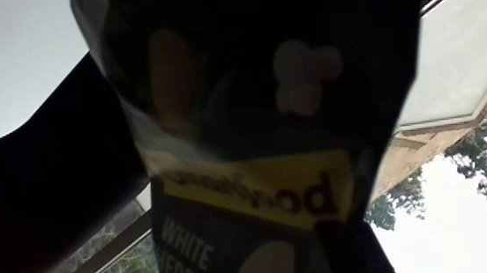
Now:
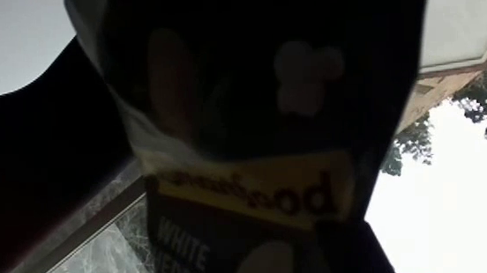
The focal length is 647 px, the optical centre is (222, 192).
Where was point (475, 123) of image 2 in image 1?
[467, 179]
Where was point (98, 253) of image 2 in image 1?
out of view
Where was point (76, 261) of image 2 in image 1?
out of view
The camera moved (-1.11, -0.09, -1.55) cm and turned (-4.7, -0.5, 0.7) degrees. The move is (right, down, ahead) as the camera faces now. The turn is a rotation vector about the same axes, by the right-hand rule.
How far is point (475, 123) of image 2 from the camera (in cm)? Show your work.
In image 1: (467, 179)
Lens distortion: small
With the camera's turn undone = (467, 179) rotated by (4.7, 0.5, -0.7) degrees = (474, 123)
Parallax in x = 474 - 475 = -1 px, too small to triangulate
Depth by eye ≈ 199.9 cm
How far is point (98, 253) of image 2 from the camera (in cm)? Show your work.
In image 1: out of view, so can't triangulate
Depth by eye ≈ 235.1 cm
